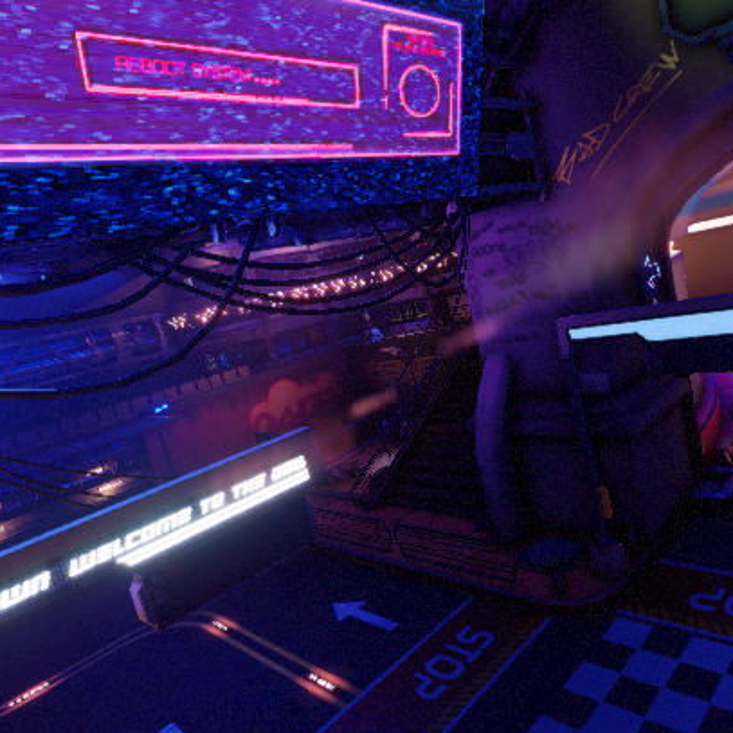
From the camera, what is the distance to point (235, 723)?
1418 cm

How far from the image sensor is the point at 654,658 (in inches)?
480

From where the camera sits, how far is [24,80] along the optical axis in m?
7.35

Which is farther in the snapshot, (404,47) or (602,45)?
(602,45)

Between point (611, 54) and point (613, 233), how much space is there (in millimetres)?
4563

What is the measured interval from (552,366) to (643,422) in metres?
3.20

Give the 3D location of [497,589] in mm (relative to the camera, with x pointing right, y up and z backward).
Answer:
(3830, -6434, -16233)

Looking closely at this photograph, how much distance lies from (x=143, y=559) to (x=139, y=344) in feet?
80.9

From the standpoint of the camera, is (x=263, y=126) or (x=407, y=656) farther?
(x=407, y=656)

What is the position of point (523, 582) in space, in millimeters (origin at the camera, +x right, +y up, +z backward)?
(4570, -6250, -16234)

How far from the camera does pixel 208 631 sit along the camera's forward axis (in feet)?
62.2

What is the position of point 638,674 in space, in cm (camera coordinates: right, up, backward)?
(589, -665, -1189)

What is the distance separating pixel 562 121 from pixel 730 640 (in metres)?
13.5

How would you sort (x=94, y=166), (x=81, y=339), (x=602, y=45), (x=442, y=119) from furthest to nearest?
(x=81, y=339), (x=602, y=45), (x=442, y=119), (x=94, y=166)

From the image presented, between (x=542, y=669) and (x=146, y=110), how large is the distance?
13492 mm

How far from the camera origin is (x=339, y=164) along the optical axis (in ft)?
35.3

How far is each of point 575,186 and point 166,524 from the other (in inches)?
533

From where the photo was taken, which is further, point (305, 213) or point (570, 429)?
point (570, 429)

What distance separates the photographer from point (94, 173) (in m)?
8.09

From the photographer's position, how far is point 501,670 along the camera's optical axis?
1323 centimetres

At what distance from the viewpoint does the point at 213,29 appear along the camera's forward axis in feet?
28.5

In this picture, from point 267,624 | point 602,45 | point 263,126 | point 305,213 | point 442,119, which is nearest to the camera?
point 263,126

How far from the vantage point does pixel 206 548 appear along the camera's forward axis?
25.9 ft
